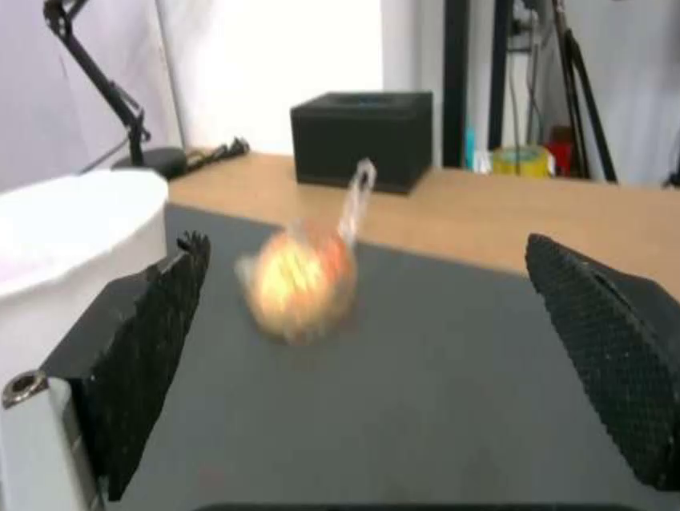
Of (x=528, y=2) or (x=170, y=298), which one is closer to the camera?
(x=170, y=298)

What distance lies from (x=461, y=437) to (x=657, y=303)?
0.191 metres

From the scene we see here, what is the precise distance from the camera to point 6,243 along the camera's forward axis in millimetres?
399

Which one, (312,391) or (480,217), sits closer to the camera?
(312,391)

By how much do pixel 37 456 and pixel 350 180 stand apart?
0.568 meters

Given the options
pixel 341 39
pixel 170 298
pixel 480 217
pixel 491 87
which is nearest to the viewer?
pixel 170 298

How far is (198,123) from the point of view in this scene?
923 millimetres

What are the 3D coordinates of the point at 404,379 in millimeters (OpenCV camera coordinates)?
(49, 71, 302)

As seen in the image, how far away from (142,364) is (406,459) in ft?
0.659

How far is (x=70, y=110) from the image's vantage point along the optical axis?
3.482 ft

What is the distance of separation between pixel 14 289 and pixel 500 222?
470 mm

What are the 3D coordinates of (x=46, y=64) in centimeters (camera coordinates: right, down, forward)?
(-75.8, -37.0, 100.2)

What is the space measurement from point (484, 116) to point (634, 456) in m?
1.328

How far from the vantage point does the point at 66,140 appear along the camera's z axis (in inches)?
41.81

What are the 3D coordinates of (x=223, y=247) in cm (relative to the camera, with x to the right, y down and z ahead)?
(-15.0, -0.8, 50.5)

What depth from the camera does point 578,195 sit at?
52.2 centimetres

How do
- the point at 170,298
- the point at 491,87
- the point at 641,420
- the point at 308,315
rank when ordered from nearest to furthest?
the point at 641,420, the point at 170,298, the point at 308,315, the point at 491,87

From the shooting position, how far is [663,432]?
0.242ft

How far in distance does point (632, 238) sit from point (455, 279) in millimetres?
208

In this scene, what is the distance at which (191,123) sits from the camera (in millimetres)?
936

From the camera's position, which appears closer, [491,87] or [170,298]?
[170,298]

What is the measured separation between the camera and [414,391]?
29.2 centimetres

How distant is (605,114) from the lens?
238.2cm
